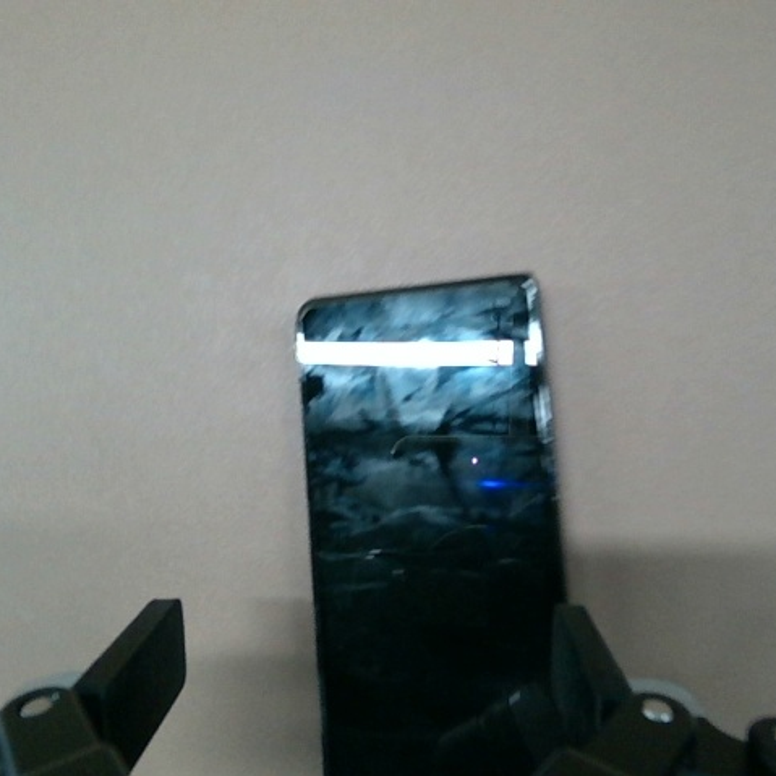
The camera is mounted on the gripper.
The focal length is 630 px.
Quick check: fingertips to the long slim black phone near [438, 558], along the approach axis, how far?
15mm
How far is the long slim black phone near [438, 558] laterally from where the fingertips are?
17mm right
